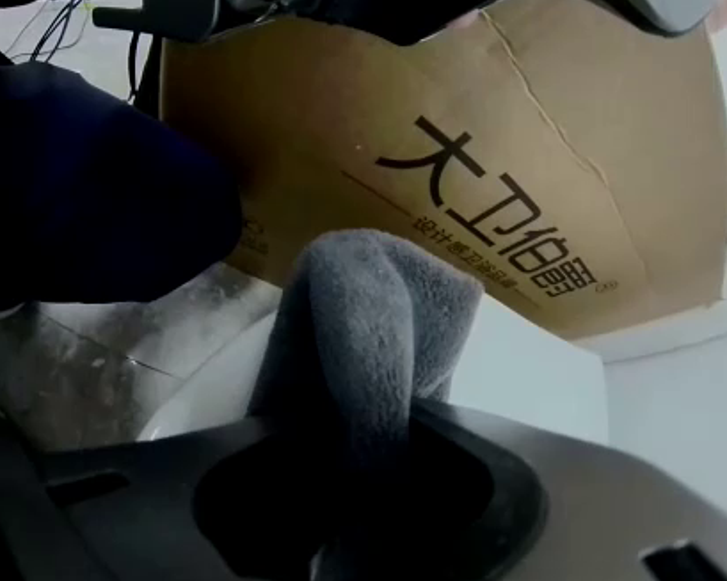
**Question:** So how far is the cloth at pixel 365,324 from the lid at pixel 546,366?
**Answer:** about 23.4 centimeters

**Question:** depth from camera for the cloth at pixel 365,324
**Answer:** about 9.1 centimeters

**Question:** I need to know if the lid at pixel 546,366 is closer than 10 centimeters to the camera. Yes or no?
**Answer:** no

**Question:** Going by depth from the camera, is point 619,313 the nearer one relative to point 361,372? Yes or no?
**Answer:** no

